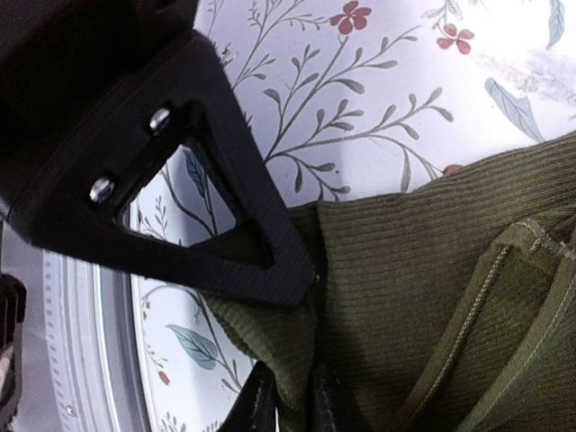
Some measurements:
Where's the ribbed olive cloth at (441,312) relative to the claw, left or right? right
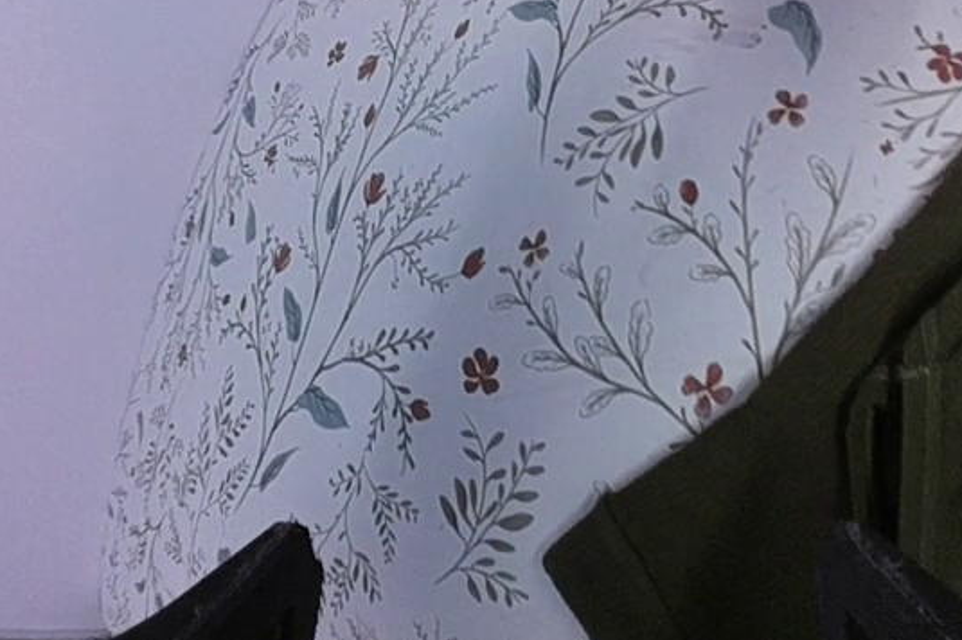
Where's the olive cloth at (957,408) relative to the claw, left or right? right
